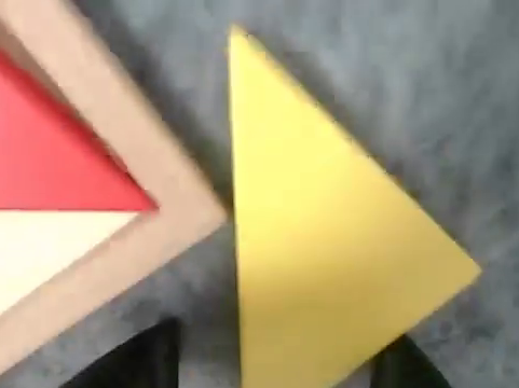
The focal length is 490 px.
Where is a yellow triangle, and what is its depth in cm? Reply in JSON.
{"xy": [343, 263], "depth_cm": 9.6}
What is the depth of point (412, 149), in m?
0.094
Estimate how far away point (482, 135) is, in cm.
9.2
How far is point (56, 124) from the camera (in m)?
0.083
